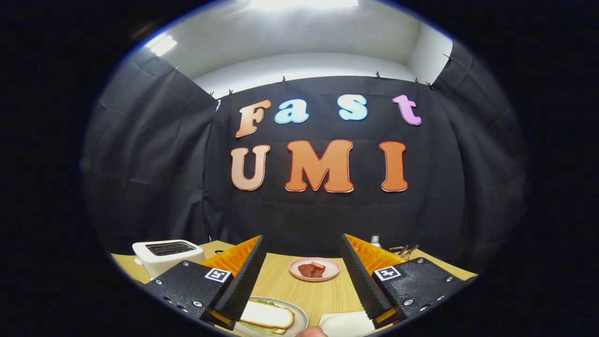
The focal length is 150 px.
the pink plate seen at (314,269) depth value = 0.48 m
point (285,288) range from camera = 0.36 m
camera range to point (318,153) = 0.85 m
